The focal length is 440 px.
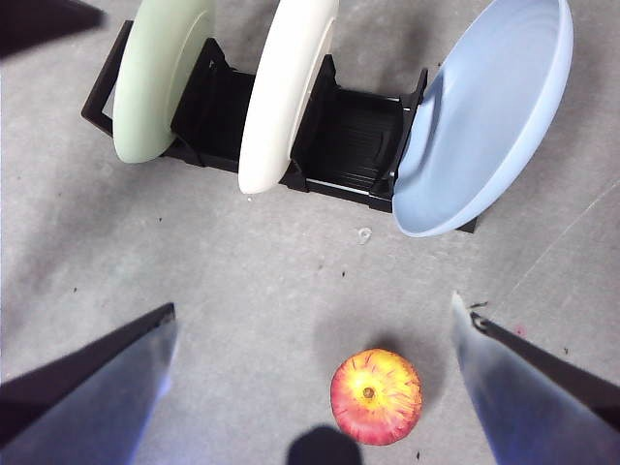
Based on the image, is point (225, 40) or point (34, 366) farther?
point (225, 40)

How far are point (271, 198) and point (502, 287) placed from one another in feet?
0.78

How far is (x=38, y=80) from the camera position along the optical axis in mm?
587

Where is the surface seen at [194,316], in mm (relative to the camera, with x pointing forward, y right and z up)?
(440, -124, -86)

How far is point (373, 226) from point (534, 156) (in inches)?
6.32

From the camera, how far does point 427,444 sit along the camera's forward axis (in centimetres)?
5.3

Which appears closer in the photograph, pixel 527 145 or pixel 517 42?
pixel 527 145

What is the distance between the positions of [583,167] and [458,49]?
0.503 ft

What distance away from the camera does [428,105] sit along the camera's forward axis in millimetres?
422

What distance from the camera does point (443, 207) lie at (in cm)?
30.8

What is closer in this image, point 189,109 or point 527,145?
point 527,145

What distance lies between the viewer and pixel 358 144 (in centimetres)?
44.5

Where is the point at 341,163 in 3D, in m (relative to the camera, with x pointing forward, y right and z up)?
(0.442, 0.024, 0.069)

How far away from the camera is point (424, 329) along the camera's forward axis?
38.9 centimetres

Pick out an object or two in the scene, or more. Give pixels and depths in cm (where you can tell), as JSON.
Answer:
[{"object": "green plate", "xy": [160, 68], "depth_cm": 35.1}, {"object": "apple", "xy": [377, 395]}]

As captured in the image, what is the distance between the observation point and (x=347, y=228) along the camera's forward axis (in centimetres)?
43.1

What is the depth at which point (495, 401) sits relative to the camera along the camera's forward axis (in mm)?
93

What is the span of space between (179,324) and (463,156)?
0.31 meters
